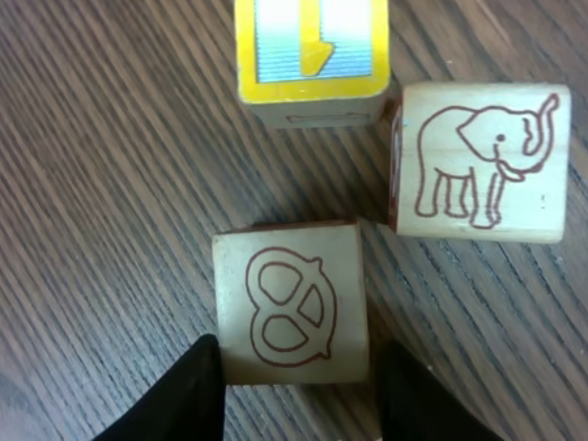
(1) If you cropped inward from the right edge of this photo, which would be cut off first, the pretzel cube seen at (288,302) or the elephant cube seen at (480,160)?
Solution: The elephant cube.
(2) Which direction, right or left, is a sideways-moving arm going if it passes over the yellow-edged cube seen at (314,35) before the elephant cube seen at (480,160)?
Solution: Right.
